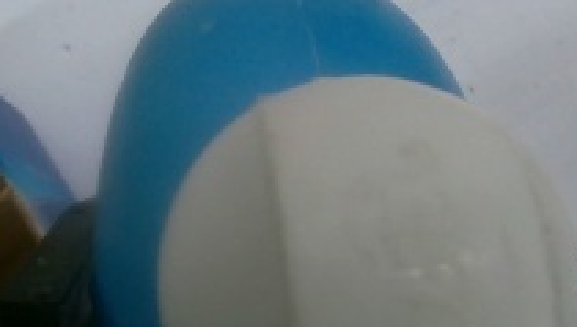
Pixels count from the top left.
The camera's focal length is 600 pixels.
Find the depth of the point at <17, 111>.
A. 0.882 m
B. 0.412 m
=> B
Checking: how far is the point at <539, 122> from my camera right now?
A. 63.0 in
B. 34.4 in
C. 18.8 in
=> C
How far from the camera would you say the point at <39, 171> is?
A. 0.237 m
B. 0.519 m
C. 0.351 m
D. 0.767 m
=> C
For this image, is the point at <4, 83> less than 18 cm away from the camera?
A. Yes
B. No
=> B
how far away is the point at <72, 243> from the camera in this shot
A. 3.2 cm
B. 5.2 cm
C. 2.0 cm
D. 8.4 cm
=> D
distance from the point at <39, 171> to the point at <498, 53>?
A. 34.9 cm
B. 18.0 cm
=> A
